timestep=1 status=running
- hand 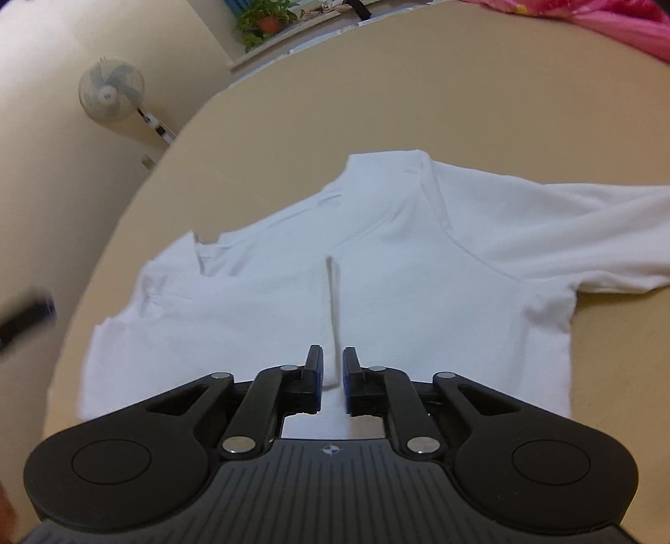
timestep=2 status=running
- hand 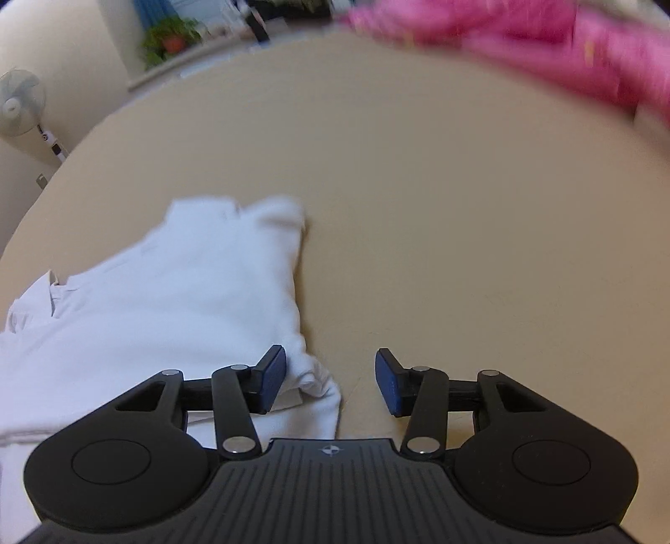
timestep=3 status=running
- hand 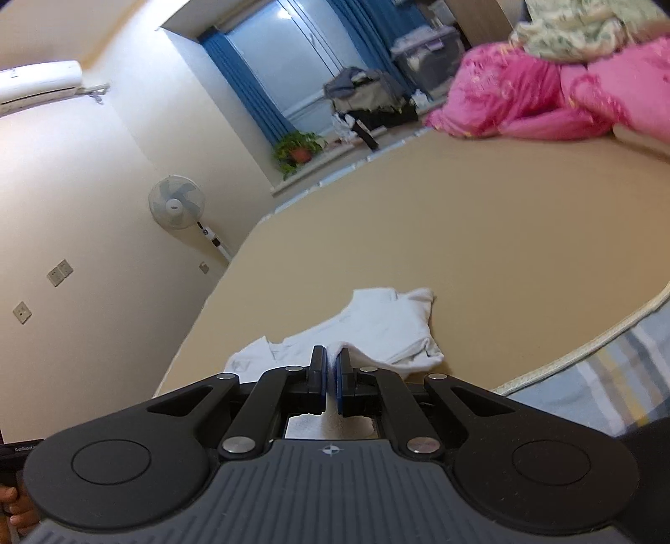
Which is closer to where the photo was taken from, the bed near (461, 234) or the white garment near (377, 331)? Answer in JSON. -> {"result": "white garment"}
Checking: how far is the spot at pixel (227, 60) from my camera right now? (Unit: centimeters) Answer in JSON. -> {"result_cm": 234.0}
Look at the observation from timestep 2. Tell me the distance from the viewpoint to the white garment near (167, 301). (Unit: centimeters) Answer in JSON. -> {"result_cm": 19.8}
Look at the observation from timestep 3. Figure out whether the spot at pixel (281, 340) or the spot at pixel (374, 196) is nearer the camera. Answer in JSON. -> {"result": "spot at pixel (281, 340)"}
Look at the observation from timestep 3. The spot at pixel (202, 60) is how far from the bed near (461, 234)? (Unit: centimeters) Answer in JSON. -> {"result_cm": 280.3}
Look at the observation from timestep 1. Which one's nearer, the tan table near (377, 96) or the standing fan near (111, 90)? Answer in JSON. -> {"result": "tan table"}
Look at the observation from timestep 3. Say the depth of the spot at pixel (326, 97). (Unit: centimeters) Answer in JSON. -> {"result_cm": 230.6}
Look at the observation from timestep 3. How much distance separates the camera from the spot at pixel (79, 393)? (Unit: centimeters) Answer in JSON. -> {"result_cm": 128.3}
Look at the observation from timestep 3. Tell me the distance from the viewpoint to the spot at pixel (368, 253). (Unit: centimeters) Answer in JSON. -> {"result_cm": 79.5}
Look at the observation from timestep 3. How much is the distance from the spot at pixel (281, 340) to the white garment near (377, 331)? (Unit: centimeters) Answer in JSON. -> {"result_cm": 26.9}
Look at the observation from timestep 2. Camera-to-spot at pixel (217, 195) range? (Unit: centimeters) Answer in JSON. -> {"result_cm": 32.7}
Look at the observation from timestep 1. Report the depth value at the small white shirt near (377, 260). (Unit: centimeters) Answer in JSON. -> {"result_cm": 24.3}
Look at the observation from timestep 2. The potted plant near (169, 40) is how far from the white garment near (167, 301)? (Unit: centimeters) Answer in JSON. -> {"result_cm": 228.4}
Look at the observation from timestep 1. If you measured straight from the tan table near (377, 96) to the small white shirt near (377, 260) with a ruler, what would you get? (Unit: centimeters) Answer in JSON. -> {"result_cm": 34.4}
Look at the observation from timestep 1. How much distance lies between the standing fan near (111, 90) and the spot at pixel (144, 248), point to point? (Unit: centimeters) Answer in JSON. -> {"result_cm": 162.9}
